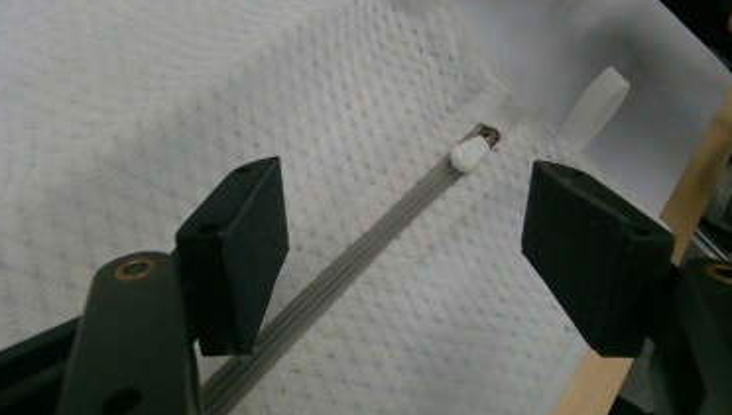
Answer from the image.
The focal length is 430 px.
Using depth, how far is the spot at pixel (x=225, y=205) from the grey zipper at (x=355, y=268), in mm? Spell it out.
Seventy-two millimetres.

Which is the closer of the two, the pale blue sheet at (x=640, y=44) or the grey zipper at (x=355, y=268)?
The grey zipper.

which is nearer, the spot at pixel (x=459, y=30) or the spot at pixel (x=225, y=205)
The spot at pixel (x=225, y=205).

The spot at pixel (x=252, y=174) and the spot at pixel (x=557, y=329): which is further from the camera?
The spot at pixel (x=557, y=329).

dist the pale blue sheet at (x=640, y=44) to the spot at pixel (x=459, y=30), in mm? Spell it out.
One hundred thirty-two millimetres.

For this image, determine the depth of the spot at pixel (x=536, y=99). I need it in mm. Spell it out.
Two hundred five millimetres.

How far does the camera sit from the spot at pixel (x=374, y=364), in mm? Spell it out.
One hundred thirty-nine millimetres.

